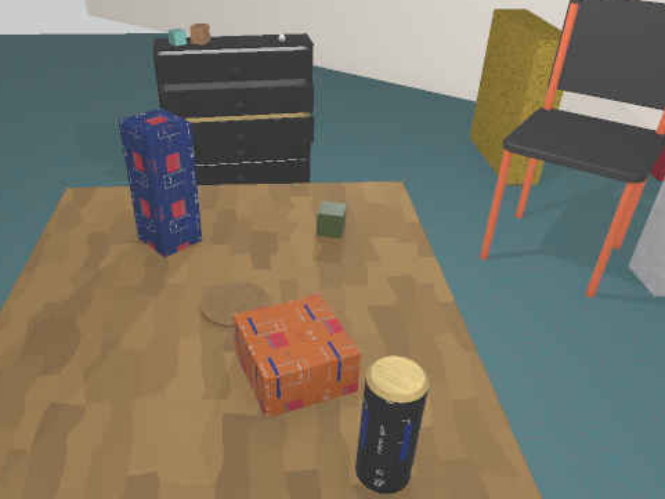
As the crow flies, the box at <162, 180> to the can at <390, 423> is 48.0 cm.
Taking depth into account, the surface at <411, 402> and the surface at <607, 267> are 200.7 cm apart.
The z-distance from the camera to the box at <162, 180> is 80.3 cm.
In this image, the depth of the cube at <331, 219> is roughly 91.2 cm.
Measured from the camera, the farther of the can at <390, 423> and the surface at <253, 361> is the surface at <253, 361>.
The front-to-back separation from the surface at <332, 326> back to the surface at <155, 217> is 17.0 cm.
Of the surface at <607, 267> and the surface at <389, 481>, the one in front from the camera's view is the surface at <389, 481>.
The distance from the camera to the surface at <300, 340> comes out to 64.0 cm.
